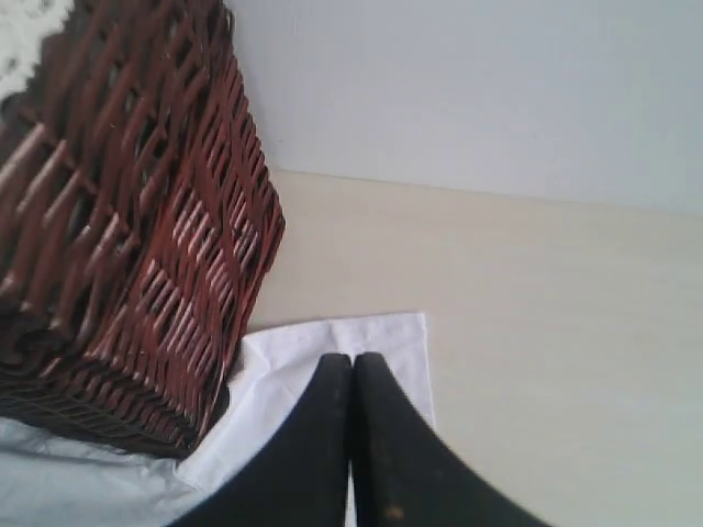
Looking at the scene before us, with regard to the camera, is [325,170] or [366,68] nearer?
[366,68]

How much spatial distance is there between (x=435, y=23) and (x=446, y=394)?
265 millimetres

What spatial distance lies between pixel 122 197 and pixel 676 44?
333 millimetres

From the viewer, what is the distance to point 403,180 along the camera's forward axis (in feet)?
1.65

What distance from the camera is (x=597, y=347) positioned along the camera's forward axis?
42.5cm

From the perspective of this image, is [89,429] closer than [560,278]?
Yes

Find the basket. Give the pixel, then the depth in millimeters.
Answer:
(121, 220), 231 millimeters

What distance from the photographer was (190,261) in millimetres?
308

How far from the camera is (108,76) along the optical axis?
20.8 cm

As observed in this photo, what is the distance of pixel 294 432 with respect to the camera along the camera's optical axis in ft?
0.27

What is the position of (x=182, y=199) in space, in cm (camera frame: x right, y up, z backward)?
(-8.8, 2.3, -28.5)

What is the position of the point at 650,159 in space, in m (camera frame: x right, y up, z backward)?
(0.235, 0.065, -0.427)

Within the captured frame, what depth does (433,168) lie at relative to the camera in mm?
480

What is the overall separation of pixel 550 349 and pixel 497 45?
0.23 m

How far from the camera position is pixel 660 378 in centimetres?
41.2

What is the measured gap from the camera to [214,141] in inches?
12.43

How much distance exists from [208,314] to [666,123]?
348 mm

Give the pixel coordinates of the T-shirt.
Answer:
[380, 336]

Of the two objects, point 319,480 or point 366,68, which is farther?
point 366,68
